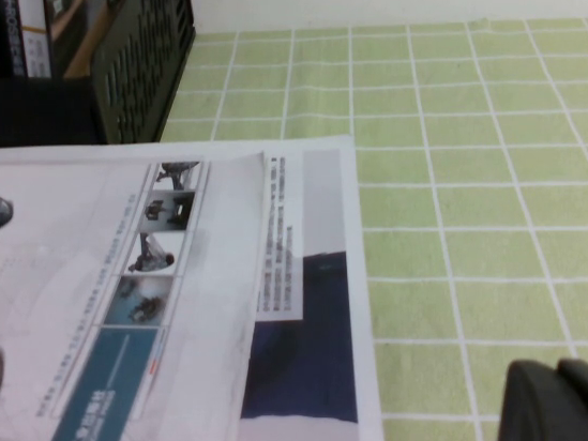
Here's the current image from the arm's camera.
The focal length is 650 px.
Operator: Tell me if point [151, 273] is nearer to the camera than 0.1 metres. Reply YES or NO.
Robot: NO
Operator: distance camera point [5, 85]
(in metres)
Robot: 0.311 metres
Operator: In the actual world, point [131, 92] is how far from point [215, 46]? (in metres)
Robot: 0.178 metres
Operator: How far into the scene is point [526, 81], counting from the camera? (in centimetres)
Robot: 45.8 centimetres
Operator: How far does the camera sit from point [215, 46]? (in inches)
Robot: 21.0 inches
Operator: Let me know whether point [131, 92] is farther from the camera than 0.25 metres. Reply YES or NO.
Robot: YES
